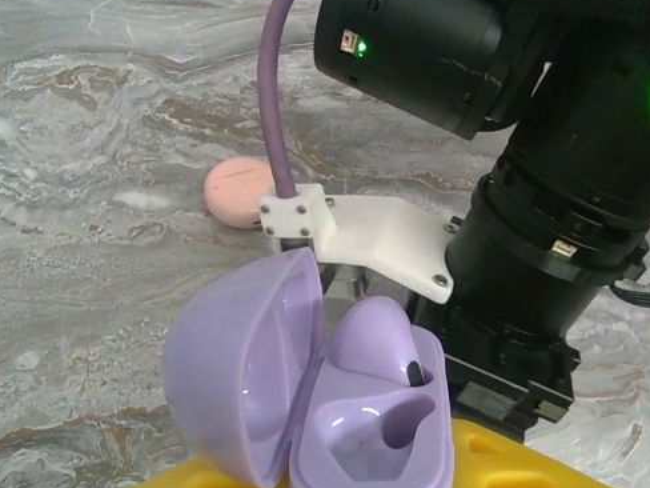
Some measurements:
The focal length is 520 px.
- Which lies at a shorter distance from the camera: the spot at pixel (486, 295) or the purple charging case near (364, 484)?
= purple charging case near (364, 484)
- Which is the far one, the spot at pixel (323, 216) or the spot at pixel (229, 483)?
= spot at pixel (323, 216)
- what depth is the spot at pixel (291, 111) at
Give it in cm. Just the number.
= 40.2
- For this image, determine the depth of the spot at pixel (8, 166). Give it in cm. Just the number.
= 34.0
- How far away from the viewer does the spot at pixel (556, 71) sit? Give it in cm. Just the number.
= 15.7
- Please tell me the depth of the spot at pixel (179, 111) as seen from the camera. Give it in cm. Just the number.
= 38.8
